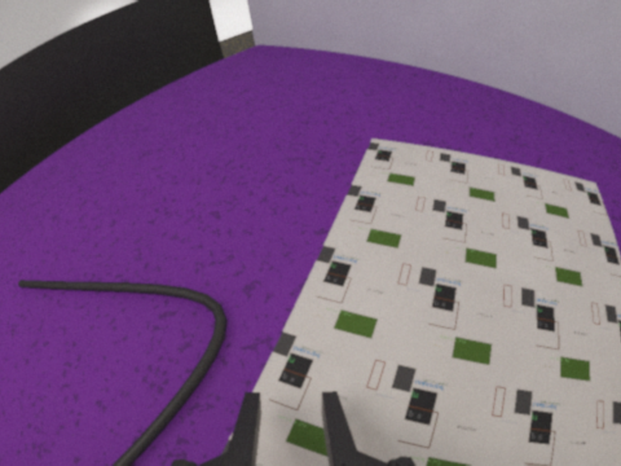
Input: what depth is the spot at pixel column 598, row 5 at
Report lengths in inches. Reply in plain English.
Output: The camera is separated from the spot at pixel column 598, row 5 by 8.0 in.
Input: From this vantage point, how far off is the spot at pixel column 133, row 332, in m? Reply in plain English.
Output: The spot at pixel column 133, row 332 appears at a camera distance of 0.177 m.
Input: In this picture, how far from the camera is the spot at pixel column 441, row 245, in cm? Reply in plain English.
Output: From where the picture was taken, the spot at pixel column 441, row 245 is about 19.8 cm away.
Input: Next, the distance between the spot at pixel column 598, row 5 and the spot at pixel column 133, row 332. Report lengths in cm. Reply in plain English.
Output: The direct distance between the spot at pixel column 598, row 5 and the spot at pixel column 133, row 332 works out to 50.1 cm.
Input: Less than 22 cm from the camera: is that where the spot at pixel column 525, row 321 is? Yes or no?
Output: Yes
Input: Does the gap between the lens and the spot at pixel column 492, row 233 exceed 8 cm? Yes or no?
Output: Yes
